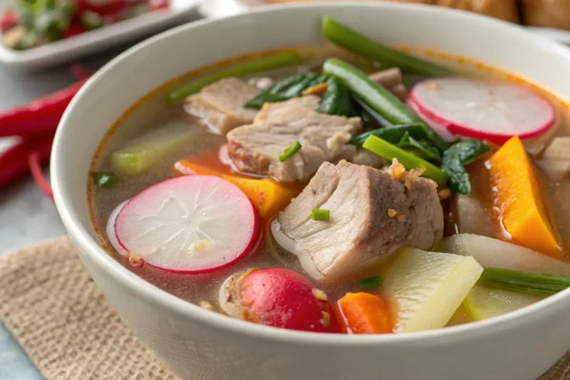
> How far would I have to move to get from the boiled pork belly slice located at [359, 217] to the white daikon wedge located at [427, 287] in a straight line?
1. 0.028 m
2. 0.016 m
1
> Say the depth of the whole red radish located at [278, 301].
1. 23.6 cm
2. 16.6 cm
1
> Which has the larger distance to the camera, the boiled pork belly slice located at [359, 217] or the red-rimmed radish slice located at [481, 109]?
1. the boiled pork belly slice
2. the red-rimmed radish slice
2
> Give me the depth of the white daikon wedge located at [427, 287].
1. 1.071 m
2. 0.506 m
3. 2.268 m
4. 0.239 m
4
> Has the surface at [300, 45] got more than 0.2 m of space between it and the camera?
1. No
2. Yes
2
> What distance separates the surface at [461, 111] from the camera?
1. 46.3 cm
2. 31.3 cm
2
